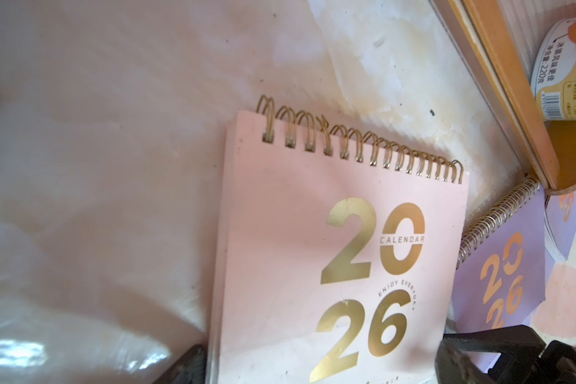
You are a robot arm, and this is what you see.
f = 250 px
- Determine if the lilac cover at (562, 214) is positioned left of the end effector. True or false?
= false
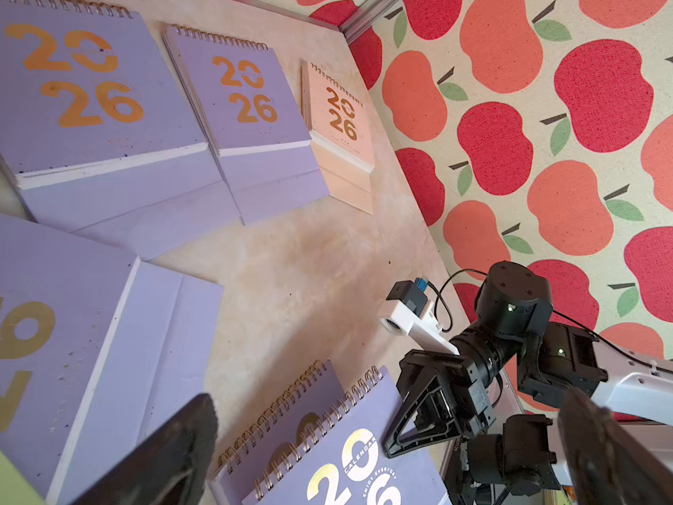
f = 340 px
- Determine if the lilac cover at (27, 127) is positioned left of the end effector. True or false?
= true
